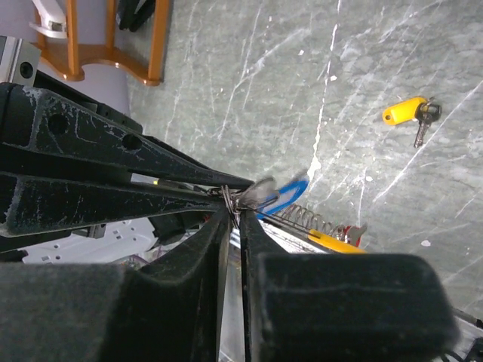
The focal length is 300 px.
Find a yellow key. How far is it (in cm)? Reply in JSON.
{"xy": [401, 112], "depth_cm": 34.7}
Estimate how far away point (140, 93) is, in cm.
68.1
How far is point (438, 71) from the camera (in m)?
0.316
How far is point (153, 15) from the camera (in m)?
0.568
